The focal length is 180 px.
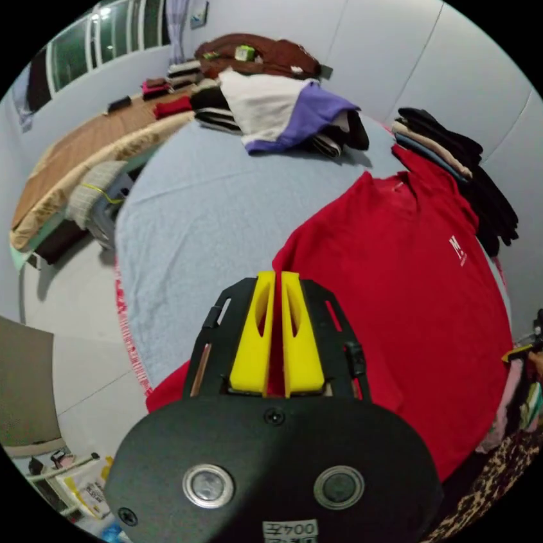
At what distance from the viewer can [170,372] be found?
17.3 cm

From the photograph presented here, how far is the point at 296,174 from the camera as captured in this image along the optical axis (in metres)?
0.33

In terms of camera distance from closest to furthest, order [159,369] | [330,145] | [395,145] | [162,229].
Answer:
[159,369], [162,229], [330,145], [395,145]

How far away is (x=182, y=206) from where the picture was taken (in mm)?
263

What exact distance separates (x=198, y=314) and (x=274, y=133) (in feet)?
1.24

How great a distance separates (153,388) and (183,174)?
348 millimetres

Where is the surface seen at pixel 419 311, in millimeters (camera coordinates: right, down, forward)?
(256, 67, 245)

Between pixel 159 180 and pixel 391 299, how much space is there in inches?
17.92

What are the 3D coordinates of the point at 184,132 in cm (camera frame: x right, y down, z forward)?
(-22.9, -36.5, 36.1)

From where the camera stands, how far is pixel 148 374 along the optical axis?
16.6cm

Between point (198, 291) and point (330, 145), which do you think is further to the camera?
point (330, 145)

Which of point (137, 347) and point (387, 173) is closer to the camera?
point (137, 347)

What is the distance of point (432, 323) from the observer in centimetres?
23.9

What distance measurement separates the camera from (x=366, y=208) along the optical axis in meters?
0.30

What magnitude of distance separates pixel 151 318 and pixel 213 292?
88 millimetres

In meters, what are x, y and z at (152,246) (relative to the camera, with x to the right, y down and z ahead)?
(-0.173, -0.037, 0.230)

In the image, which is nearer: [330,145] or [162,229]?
[162,229]

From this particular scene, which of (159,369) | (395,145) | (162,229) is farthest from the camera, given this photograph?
(395,145)

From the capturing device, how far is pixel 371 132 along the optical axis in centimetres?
54.3

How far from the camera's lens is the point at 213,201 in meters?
0.27

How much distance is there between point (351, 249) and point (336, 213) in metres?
0.07

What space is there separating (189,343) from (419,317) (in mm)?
353

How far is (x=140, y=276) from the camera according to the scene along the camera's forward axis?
21.0 cm
